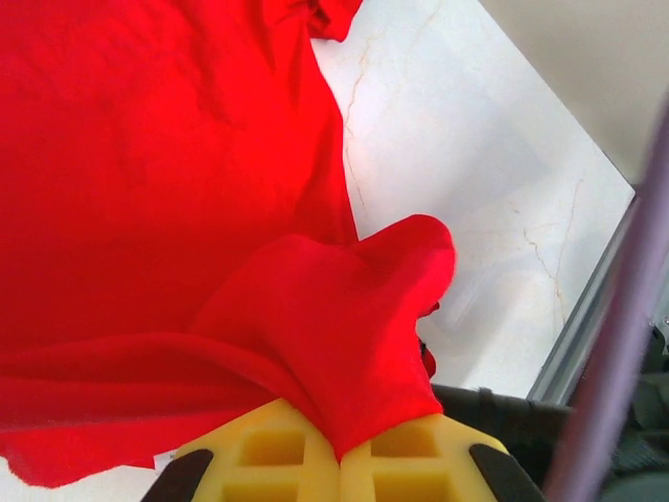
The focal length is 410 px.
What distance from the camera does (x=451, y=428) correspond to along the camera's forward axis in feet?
0.23

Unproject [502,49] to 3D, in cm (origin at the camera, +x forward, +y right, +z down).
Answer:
(47.4, 19.4, -23.3)

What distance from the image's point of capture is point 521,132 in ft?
1.48

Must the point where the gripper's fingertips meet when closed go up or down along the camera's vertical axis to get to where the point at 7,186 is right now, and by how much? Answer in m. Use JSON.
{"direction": "up", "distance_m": 0.072}

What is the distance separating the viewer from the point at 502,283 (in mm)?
384

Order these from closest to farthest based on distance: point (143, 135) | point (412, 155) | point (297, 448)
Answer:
point (297, 448) < point (143, 135) < point (412, 155)

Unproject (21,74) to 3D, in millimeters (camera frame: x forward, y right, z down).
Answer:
(263, -203, -113)

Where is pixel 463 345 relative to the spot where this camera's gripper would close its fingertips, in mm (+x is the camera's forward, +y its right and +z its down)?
(256, 108, 46)

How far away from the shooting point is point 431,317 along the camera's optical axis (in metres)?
0.34

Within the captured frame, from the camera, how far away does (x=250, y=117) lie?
31.9 centimetres

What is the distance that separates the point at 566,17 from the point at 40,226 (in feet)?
1.91

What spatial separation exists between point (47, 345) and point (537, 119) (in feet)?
1.65

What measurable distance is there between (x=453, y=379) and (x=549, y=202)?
0.752 feet

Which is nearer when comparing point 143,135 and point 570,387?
point 143,135

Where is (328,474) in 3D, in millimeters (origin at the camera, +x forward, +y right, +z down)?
(58, -1, 32)

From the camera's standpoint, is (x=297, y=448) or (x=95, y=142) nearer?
(x=297, y=448)

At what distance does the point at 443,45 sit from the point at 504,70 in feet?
0.27

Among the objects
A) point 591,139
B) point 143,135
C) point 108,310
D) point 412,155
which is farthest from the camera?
point 591,139

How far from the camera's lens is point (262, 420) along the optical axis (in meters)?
0.07

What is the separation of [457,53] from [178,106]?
30.7cm

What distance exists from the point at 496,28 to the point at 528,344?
36.3 centimetres

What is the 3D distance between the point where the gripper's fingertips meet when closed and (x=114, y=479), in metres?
0.21

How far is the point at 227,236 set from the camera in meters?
0.29

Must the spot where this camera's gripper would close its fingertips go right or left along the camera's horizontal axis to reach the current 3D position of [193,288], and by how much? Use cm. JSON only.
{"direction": "left", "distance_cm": 9.2}

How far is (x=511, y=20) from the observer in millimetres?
531

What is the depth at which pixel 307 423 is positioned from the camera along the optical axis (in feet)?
0.24

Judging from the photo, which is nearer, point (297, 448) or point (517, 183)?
point (297, 448)
